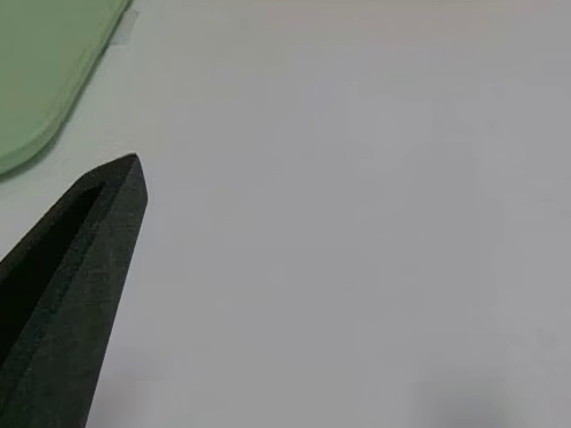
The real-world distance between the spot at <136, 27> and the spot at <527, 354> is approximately 23.0 cm.
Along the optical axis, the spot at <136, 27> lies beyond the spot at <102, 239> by 24.7 cm.
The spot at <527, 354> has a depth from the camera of 21.8 cm.
